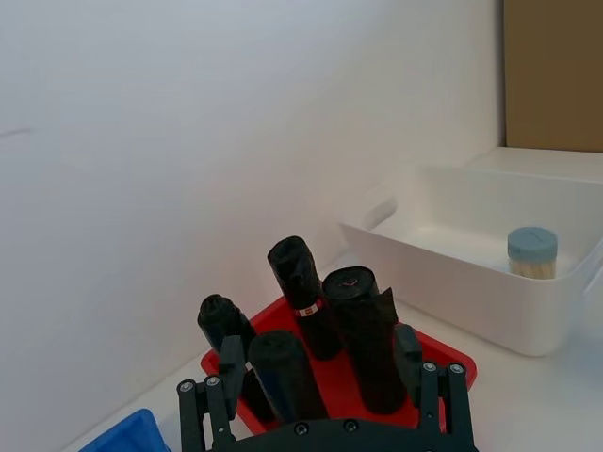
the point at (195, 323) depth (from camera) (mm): 523
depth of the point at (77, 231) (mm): 412
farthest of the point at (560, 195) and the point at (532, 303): point at (560, 195)
